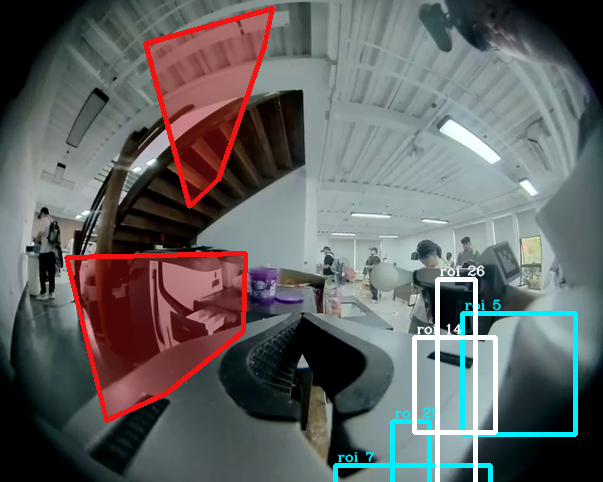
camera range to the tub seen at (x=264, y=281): 0.7 metres
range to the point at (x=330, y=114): 1.0 metres
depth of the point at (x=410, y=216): 3.8 metres
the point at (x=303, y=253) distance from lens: 2.0 metres
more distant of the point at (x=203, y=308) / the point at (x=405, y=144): the point at (x=405, y=144)
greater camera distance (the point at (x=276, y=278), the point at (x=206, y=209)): the point at (x=206, y=209)
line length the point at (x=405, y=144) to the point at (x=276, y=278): 2.3 metres
